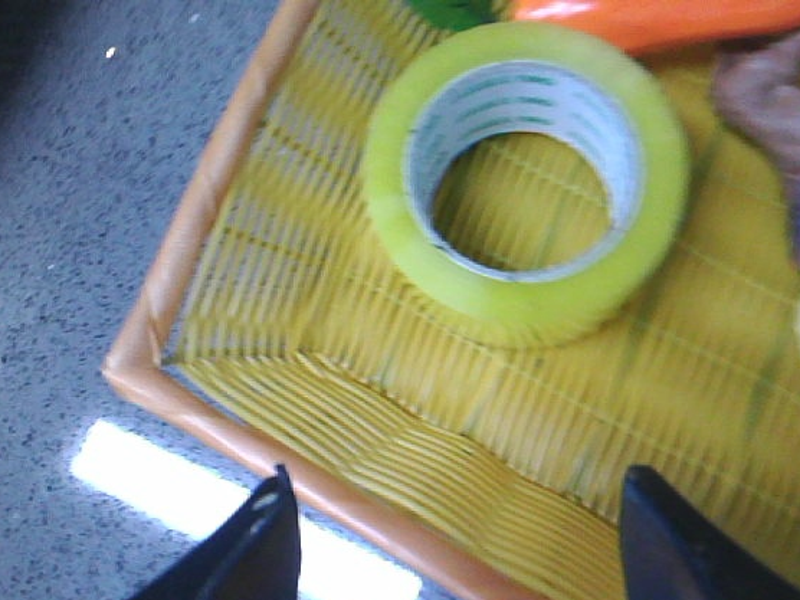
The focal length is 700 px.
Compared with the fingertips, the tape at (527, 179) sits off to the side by 1.4 inches right.
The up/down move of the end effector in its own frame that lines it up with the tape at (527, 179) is 1.0 inches up.
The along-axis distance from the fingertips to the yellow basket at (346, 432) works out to 4.7 inches.
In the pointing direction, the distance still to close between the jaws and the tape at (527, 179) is 8.0 inches.
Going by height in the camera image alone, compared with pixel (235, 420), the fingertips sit lower.
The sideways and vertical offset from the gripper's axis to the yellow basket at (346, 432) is 1.4 inches left and 1.9 inches down.
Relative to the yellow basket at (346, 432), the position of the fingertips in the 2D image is lower.
